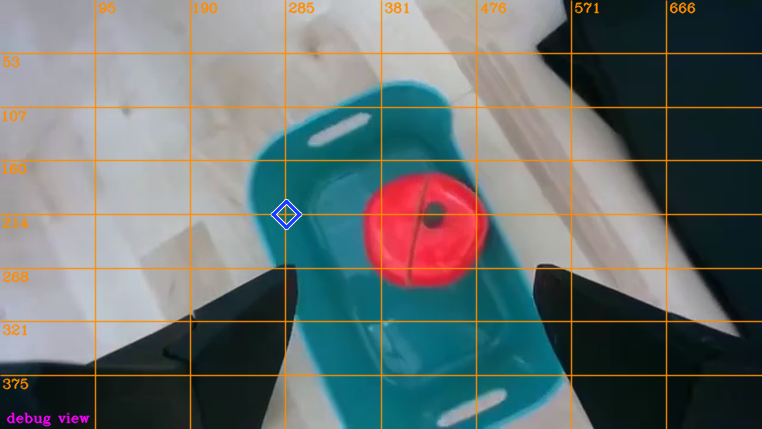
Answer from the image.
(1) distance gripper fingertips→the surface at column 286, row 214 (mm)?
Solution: roughly 115 mm
